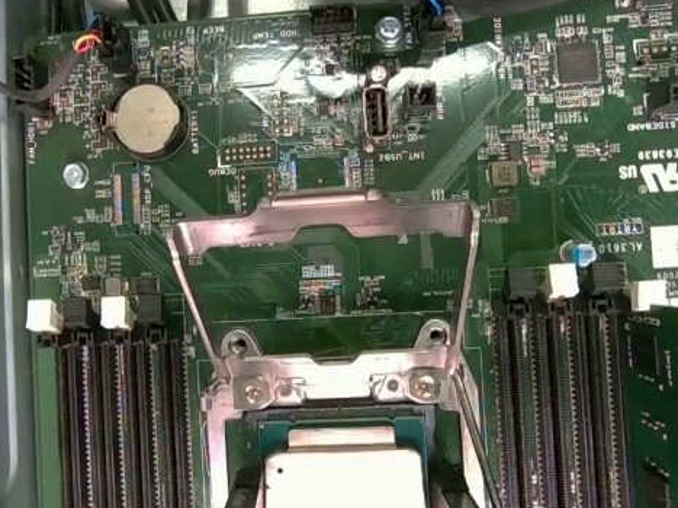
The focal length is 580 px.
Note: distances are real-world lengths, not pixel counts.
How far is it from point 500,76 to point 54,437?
0.164 meters

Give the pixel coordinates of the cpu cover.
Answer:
(320, 218)

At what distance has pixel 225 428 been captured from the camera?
0.161 m

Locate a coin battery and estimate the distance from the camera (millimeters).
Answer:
[147,121], 160 millimeters

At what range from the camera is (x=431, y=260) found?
0.163 metres

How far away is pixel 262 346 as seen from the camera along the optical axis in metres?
0.164

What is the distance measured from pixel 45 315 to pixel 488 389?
0.397 feet

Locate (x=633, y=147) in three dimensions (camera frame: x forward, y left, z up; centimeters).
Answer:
(16.3, -8.1, 3.0)

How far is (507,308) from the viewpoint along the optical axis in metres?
0.149

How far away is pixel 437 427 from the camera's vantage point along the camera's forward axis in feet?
0.529

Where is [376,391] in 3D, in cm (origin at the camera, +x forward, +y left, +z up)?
(15.3, -1.0, -3.6)

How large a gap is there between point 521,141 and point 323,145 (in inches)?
2.19

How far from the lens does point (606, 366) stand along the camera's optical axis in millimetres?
157

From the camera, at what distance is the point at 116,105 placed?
162 millimetres

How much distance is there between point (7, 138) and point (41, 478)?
0.326 feet

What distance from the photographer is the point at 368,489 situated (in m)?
0.148
